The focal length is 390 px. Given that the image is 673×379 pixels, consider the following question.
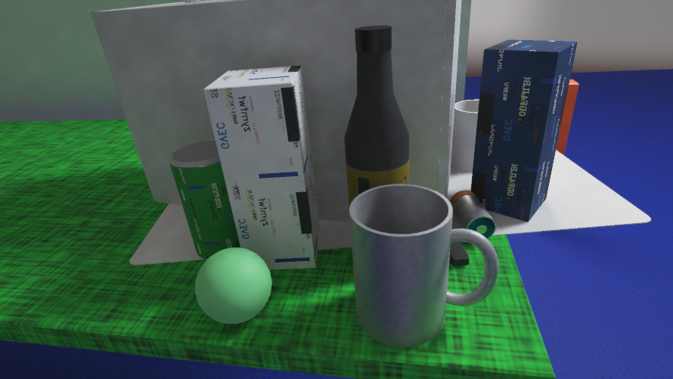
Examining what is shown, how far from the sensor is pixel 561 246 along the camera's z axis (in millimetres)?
1749

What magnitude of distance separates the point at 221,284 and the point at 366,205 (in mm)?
137

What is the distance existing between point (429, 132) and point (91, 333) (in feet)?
1.25

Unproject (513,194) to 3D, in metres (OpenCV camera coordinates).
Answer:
(0.207, 0.005, 0.458)

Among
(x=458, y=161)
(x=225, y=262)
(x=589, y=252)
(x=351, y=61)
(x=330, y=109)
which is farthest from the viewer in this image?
(x=589, y=252)

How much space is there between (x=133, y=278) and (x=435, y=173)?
348 mm

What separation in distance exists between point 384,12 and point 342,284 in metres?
0.26

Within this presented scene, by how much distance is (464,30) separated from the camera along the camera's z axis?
859 mm

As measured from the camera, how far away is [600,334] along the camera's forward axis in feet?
4.34

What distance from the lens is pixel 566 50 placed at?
0.39 meters

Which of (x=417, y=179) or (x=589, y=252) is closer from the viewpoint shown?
(x=417, y=179)

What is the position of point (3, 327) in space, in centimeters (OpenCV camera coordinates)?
(-32.9, 13.7, 38.7)

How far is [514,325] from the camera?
1.087ft

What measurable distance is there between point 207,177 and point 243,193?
45mm

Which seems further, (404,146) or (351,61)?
(351,61)

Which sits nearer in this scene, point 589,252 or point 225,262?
point 225,262

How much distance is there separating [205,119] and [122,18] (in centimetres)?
14.2

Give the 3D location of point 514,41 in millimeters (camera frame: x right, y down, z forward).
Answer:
(202, -168, 444)

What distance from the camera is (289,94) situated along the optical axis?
0.33 meters

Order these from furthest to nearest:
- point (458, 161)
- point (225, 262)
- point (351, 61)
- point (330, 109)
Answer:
point (458, 161)
point (330, 109)
point (351, 61)
point (225, 262)

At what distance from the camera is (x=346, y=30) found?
38.3cm

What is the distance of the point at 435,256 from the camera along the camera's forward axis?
28.5 centimetres

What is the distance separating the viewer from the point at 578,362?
1.24m
